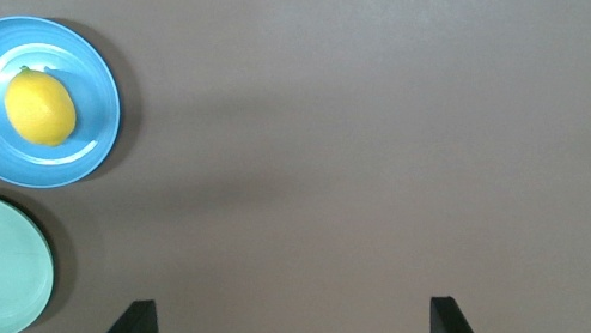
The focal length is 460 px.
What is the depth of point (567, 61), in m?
0.552
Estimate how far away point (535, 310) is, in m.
0.618
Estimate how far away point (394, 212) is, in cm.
58.5
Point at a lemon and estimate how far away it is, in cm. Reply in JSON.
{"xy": [40, 107], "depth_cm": 48.2}
